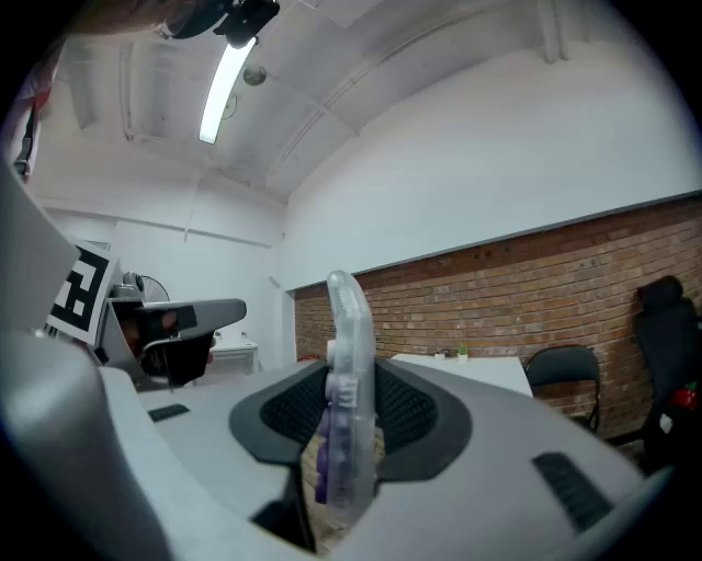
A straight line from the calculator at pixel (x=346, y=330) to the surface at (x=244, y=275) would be 8.1 feet long.
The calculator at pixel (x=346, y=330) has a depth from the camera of 0.3 feet.
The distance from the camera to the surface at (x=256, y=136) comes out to 5.0 feet.
